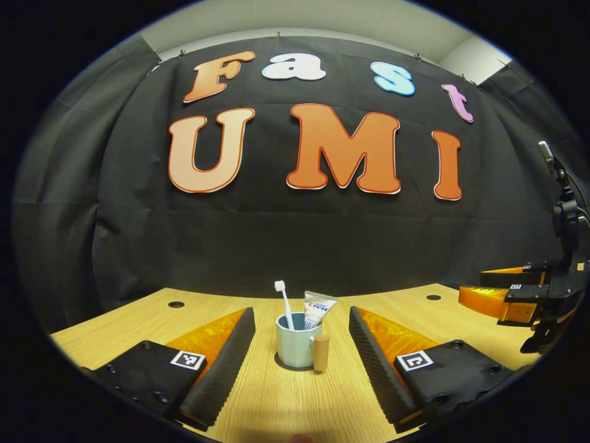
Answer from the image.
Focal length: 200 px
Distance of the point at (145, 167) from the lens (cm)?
55.5 centimeters

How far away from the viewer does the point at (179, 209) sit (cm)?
57.9 centimeters

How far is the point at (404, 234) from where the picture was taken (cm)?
60.7 centimeters

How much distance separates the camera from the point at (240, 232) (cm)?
59.2 centimeters

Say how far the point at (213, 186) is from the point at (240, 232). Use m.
0.188 meters

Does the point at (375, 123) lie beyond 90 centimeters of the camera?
Nope

